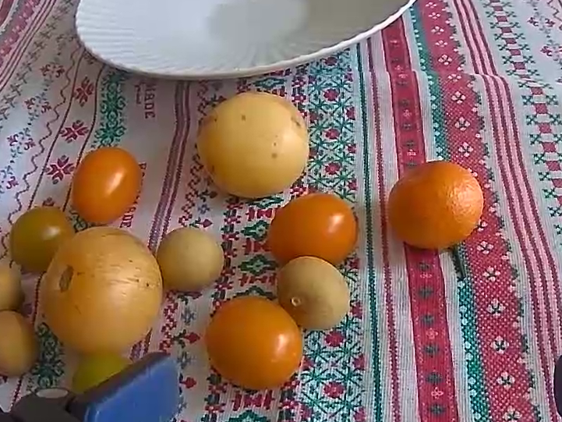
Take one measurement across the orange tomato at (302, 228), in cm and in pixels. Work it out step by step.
Actual size ≈ 3.6 cm
Opposite edges: (268, 228), (357, 229)
Size in pixels = √((357 - 268)² + (229 - 228)²) = 89 px
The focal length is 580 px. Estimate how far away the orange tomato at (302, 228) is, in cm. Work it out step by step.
Depth = focal length × actual size / size in pixels = 580 × 3.6 / 89 = 23.5 cm
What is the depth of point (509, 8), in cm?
34.3
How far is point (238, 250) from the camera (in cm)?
24.6
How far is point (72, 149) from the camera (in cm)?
28.8
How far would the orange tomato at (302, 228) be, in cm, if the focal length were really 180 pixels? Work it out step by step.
Depth = focal length × actual size / size in pixels = 180 × 3.6 / 89 = 7.3 cm
